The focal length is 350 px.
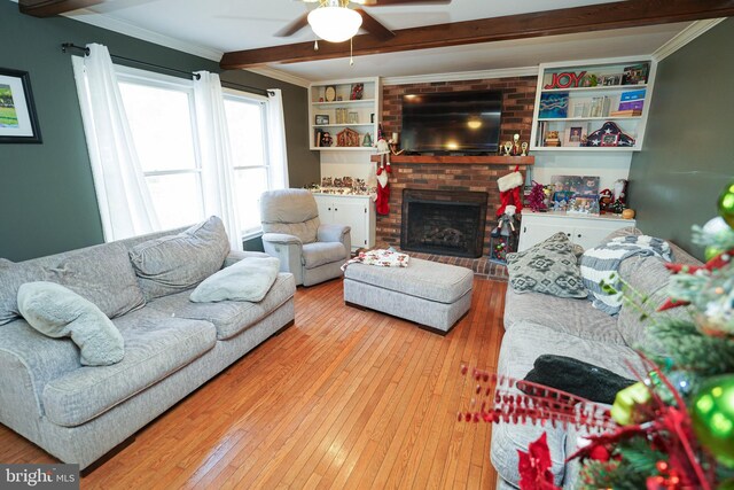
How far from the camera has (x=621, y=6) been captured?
87.5 inches

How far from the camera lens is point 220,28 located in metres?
2.81

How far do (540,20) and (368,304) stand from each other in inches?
99.8

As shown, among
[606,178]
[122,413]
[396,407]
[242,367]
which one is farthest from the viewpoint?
[606,178]

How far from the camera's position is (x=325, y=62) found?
3.84 m

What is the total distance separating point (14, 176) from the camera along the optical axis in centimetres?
223

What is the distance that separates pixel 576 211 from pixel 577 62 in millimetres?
1575

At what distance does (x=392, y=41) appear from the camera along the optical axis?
9.14 feet

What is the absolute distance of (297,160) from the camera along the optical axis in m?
4.98

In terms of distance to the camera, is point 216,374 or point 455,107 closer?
point 216,374

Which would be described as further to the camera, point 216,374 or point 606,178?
point 606,178

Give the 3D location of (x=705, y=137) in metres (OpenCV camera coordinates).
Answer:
(2.25, -0.72, 2.30)

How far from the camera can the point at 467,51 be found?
335 centimetres

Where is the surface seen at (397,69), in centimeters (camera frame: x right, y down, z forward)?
(36, -211, 416)

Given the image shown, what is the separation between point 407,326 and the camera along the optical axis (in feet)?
9.76

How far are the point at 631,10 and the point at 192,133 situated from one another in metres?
3.73

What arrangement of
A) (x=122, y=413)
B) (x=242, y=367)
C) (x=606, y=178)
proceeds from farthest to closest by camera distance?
(x=606, y=178)
(x=242, y=367)
(x=122, y=413)

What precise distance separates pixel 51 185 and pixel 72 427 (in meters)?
1.77

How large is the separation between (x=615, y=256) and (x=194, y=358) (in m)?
2.76

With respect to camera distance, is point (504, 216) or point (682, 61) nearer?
point (682, 61)

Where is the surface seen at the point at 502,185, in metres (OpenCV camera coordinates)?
(1.64, -0.72, 4.18)

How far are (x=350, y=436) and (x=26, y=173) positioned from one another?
2.65 meters

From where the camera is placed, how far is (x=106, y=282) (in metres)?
2.17
